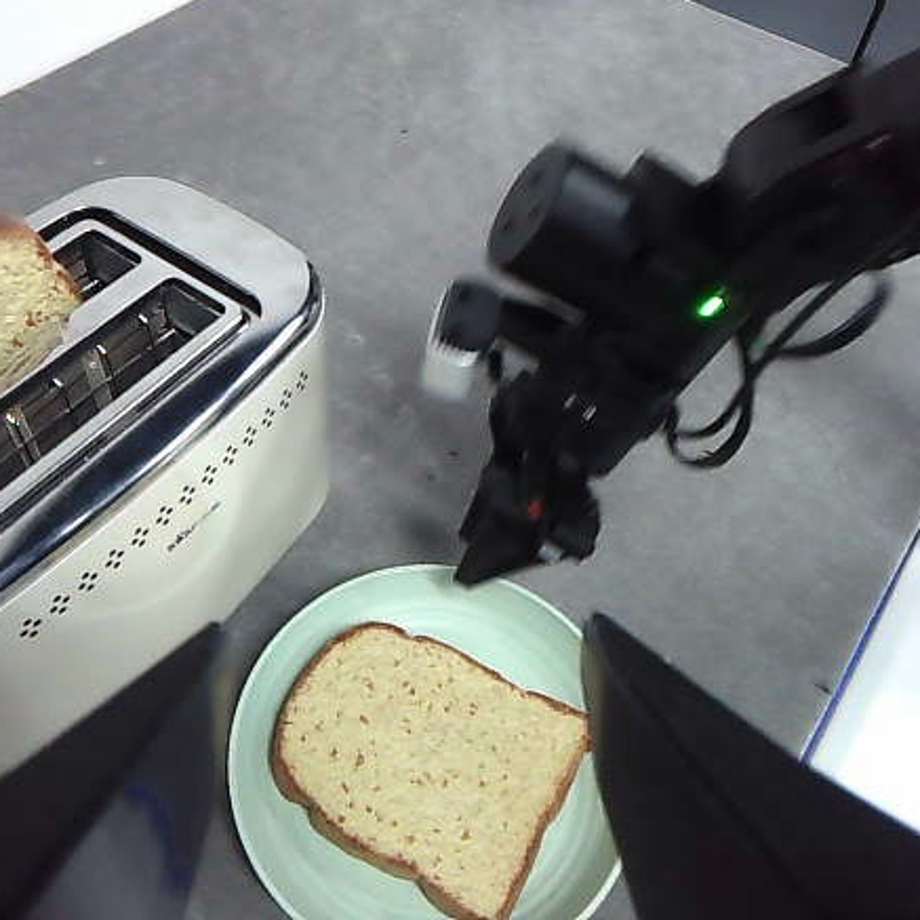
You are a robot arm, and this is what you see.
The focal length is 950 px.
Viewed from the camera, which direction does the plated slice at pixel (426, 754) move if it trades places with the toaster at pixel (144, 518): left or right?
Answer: Left.
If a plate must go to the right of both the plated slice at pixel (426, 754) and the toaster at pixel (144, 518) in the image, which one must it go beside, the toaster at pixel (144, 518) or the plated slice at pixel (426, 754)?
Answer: The plated slice.
